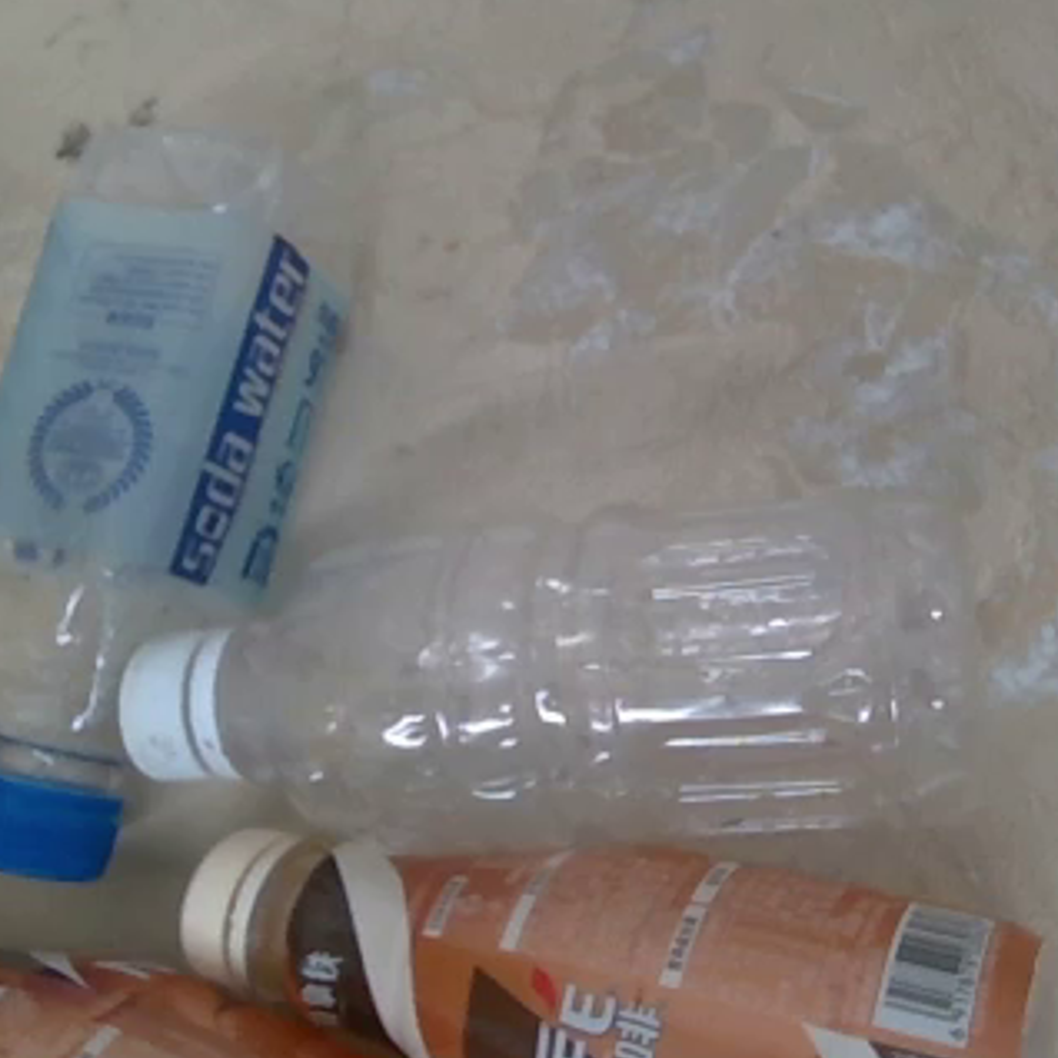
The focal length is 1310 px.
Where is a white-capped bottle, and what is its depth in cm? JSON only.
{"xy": [756, 670], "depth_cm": 21.5}
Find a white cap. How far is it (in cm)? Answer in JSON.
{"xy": [168, 693], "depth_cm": 25.6}
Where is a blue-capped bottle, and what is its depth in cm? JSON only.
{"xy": [121, 514], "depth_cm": 26.2}
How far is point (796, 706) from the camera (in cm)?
21.3
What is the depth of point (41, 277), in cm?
28.5
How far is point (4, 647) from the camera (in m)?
0.266
